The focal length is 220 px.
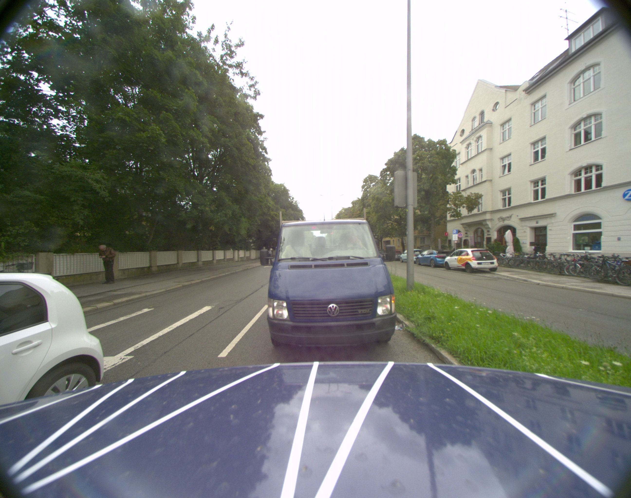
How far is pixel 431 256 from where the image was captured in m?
19.0

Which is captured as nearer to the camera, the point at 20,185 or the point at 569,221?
the point at 20,185

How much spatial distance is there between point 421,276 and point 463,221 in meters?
21.1

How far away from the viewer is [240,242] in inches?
1254

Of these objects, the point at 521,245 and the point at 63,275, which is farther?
the point at 521,245

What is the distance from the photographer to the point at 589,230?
52.6 ft

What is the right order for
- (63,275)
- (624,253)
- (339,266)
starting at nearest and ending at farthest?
(339,266) < (63,275) < (624,253)

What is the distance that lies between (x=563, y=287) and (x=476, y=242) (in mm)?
21453

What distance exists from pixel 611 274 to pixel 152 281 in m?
21.2

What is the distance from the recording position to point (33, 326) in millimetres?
1847

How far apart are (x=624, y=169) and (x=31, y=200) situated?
1193 inches

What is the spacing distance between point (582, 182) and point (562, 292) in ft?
48.8

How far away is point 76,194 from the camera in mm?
8818

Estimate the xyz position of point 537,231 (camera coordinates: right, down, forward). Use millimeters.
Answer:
(20592, -1879, 20634)

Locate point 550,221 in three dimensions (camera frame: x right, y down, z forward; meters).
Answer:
(19.63, -2.50, 18.64)

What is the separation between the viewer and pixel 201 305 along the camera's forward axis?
7.14m

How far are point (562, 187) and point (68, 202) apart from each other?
1217 inches

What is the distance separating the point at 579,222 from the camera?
16.7 meters

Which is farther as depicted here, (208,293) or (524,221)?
(524,221)

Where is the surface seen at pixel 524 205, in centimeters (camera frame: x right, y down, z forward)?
(1946, -432, 2076)

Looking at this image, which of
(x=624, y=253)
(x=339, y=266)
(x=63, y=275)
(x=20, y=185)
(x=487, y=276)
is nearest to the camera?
(x=339, y=266)

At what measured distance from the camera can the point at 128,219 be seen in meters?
12.3

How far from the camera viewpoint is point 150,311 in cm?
658
